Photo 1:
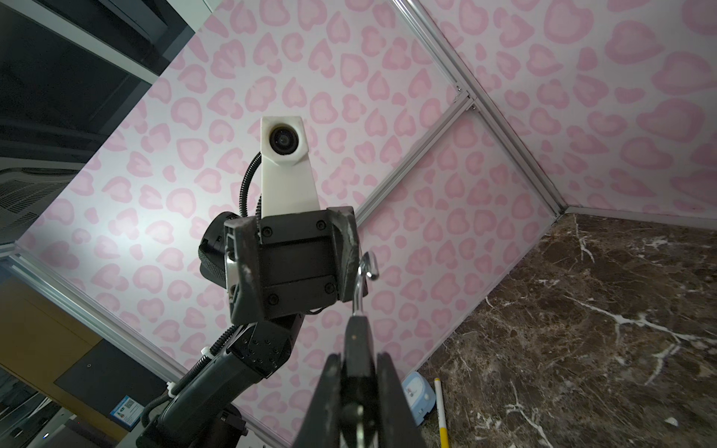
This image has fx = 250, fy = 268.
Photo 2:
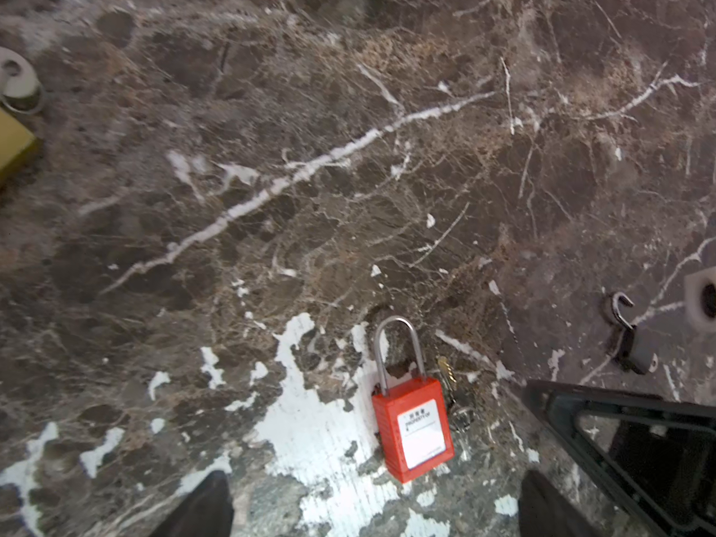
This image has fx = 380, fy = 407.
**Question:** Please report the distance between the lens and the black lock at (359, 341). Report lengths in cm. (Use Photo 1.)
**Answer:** 9.0

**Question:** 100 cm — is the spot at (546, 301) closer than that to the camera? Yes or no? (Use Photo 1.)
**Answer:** yes

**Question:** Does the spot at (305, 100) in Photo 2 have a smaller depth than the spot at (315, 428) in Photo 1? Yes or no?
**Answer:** no

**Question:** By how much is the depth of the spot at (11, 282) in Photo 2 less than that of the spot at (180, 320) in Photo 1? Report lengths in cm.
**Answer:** 49.3

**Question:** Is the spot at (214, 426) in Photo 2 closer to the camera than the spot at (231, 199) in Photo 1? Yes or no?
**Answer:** yes

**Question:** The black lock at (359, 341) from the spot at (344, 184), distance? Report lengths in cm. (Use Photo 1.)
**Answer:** 59.2

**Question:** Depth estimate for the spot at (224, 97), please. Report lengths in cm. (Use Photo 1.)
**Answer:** 60.3

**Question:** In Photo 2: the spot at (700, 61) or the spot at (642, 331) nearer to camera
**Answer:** spot at (642, 331)

